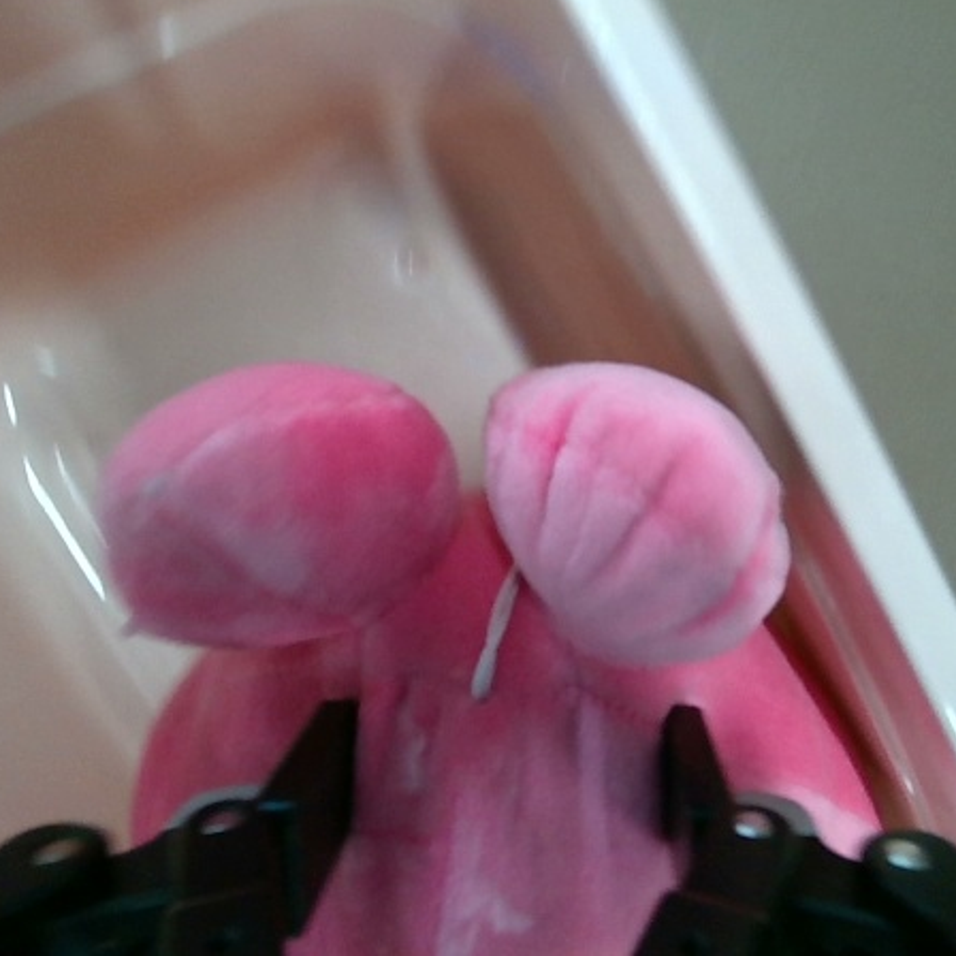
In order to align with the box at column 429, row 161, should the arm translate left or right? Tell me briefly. left
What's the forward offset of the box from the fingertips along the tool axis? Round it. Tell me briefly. Around 11 cm forward.
